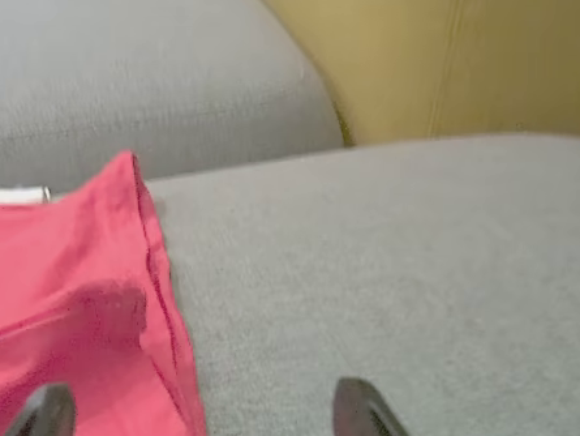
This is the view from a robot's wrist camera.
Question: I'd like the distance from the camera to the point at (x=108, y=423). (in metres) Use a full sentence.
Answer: The estimated depth of the point at (x=108, y=423) from the camera is 0.167m.

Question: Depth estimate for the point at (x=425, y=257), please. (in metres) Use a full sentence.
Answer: The camera is separated from the point at (x=425, y=257) by 0.275m.

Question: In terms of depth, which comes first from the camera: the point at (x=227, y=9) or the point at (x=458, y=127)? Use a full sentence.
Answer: Weighing the point at (x=227, y=9) against the point at (x=458, y=127) for camera distance, the nearer is the point at (x=458, y=127).

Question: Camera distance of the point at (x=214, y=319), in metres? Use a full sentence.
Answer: From the viewpoint of this photo, the point at (x=214, y=319) is 0.233m away.

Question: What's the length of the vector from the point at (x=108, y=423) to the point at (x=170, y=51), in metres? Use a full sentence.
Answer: In the real scene, the point at (x=108, y=423) and the point at (x=170, y=51) are separated by 0.434m, point to point.

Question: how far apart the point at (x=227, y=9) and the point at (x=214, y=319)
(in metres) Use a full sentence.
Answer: The point at (x=227, y=9) and the point at (x=214, y=319) are 0.473m apart.

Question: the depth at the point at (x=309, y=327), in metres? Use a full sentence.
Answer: The point at (x=309, y=327) is at a depth of 0.232m.

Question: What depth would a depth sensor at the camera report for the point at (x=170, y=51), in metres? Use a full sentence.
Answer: The depth of the point at (x=170, y=51) is 0.554m.

